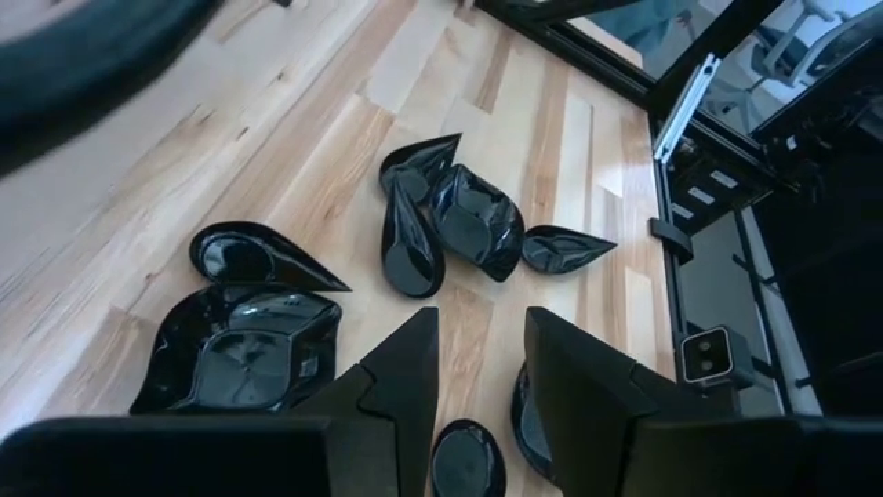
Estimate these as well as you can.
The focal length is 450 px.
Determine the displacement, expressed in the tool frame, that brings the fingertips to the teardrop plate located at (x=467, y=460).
right 0.003 meters / down 0.153 meters / forward 0.112 meters

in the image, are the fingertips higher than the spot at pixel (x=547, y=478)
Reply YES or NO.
YES

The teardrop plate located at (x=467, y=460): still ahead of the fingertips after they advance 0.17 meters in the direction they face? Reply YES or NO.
NO

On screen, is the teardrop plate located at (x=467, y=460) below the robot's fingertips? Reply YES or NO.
YES

